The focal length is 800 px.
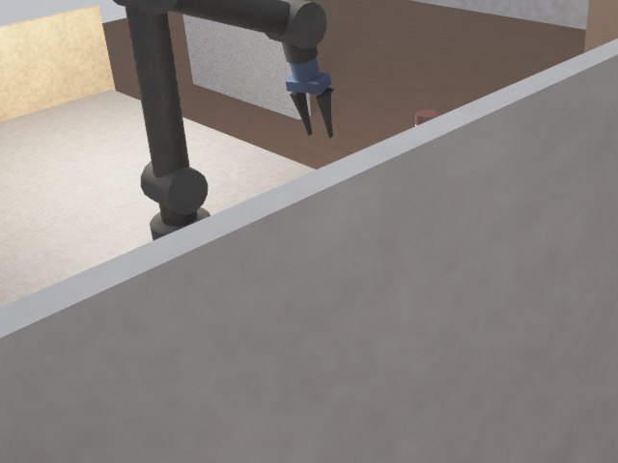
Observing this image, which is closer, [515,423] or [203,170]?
[515,423]

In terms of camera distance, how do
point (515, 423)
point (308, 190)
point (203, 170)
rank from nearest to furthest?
1. point (308, 190)
2. point (515, 423)
3. point (203, 170)

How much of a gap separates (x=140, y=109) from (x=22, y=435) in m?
1.889

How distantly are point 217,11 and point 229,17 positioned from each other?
3.0 centimetres

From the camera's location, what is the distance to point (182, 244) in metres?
0.348

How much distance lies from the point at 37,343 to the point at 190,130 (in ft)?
5.563

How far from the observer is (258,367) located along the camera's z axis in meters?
0.395

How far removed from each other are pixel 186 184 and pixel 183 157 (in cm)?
4.7

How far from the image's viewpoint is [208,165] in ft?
5.815

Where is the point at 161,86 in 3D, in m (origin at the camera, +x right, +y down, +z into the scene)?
(-0.243, -0.240, 1.331)

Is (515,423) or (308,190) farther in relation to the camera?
(515,423)

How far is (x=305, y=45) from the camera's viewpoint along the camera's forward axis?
1477 mm

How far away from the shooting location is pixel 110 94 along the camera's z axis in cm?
226.3

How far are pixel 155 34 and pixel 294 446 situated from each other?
989 millimetres

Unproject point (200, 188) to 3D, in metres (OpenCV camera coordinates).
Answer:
(-0.193, -0.077, 1.432)

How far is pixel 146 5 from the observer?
4.096ft

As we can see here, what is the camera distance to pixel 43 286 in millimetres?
1369

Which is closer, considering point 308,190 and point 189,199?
point 308,190

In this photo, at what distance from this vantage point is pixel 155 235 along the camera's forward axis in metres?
1.454

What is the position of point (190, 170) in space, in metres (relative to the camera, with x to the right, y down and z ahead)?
(-0.206, -0.107, 1.405)

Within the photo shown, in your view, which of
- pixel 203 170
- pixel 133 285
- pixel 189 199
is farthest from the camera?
pixel 203 170

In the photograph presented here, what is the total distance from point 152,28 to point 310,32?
1.046ft

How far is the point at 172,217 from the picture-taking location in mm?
1445
